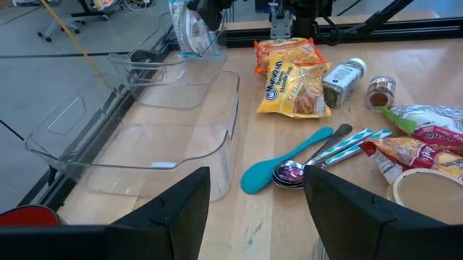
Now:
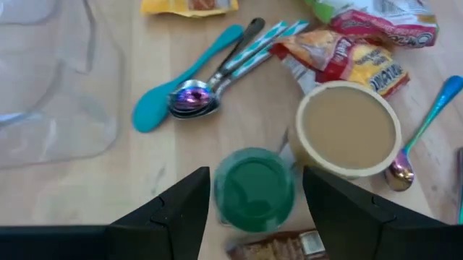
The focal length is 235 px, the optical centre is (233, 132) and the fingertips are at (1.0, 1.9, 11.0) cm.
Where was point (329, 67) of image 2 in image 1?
[415, 164]
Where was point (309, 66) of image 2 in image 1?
[397, 161]
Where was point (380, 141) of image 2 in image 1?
out of view
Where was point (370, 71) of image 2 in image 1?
[457, 173]
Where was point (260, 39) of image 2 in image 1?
[349, 139]
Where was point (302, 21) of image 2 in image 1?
[385, 130]
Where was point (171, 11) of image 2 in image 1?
[279, 112]
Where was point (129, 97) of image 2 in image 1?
[240, 165]
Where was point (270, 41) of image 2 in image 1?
[359, 141]
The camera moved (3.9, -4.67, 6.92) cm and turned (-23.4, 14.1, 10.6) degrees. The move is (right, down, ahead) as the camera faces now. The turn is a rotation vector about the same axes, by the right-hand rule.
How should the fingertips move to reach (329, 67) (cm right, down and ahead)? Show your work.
In image 1: (415, 164)
Lens distortion: small
With the camera's turn undone = (415, 164) rotated by (23.4, -14.1, -10.6) degrees = (336, 42)
Shift in y = 42 − 67 = -25 px
Pixels from centre = 42 − 132 = -90 px
Depth = (focal length × move down − pixels from centre × move ahead) / shift = (235 × (-4.67) − (-90) × 6.92) / (-25) = (-1097.45 − (-622.8)) / (-25) = -474.65 / (-25) = 19.0 cm
Right of the camera = (x − centre x) × depth / focal length = (329 − 233) × 19.0 / 235 = 7.8 cm
Down from the camera = (y − centre y) × depth / focal length = (67 − 132) × 19.0 / 235 = -5.3 cm
From the fingertips = (right, down, depth) − fingertips = (7.8, -5.3, 19.0) − (1.0, 1.9, 11.0) = (6.8, -7.2, 8.0) cm
Between the fingers? no
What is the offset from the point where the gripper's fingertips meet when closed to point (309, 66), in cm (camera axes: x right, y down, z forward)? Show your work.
In image 1: (397, 161)
Lens distortion: small
With the camera's turn undone = (397, 161) rotated by (23.4, -14.1, -10.6) degrees = (322, 42)
Shift in y = 42 − 66 = -24 px
Pixels from centre = 42 − 132 = -90 px
Depth = (focal length × move down − pixels from centre × move ahead) / shift = (235 × (-4.67) − (-90) × 6.92) / (-24) = (-1097.45 − (-622.8)) / (-24) = -474.65 / (-24) = 19.8 cm
Right of the camera = (x − centre x) × depth / focal length = (309 − 233) × 19.8 / 235 = 6.4 cm
Down from the camera = (y − centre y) × depth / focal length = (66 − 132) × 19.8 / 235 = -5.6 cm
From the fingertips = (right, down, depth) − fingertips = (6.4, -5.6, 19.8) − (1.0, 1.9, 11.0) = (5.4, -7.5, 8.8) cm
Between the fingers? no
